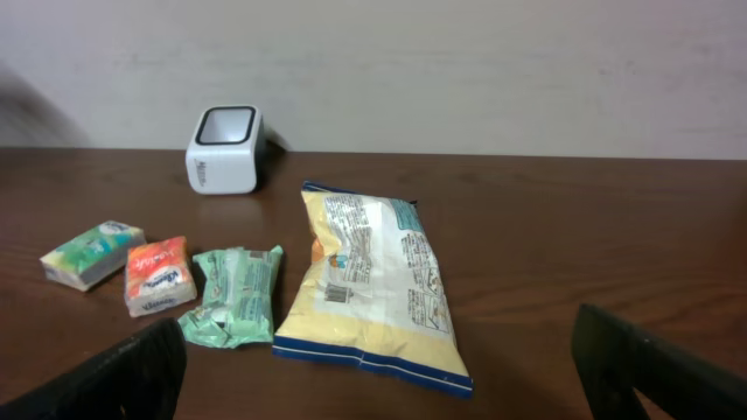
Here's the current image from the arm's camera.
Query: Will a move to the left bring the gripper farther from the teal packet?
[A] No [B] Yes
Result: [A] No
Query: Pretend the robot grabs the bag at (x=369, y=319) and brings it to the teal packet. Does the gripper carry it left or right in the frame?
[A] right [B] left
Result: [B] left
